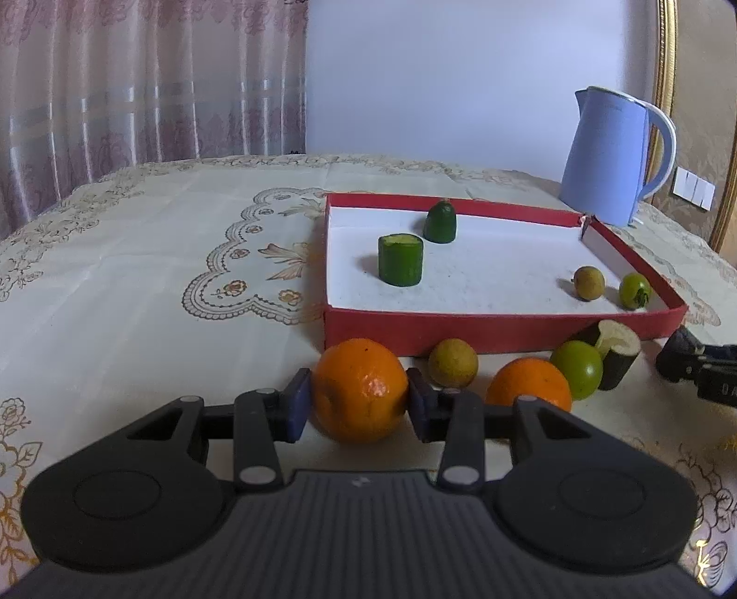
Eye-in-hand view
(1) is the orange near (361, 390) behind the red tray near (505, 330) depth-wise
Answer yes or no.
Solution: No.
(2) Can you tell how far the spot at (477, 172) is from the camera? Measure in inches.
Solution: Maybe 23.9in.
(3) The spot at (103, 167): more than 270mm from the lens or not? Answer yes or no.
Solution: Yes.
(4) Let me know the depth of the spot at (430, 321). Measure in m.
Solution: It's 0.178m away.
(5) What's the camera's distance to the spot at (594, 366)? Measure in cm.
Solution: 15.9cm from the camera.
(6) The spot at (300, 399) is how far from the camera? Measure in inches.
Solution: 4.6in.
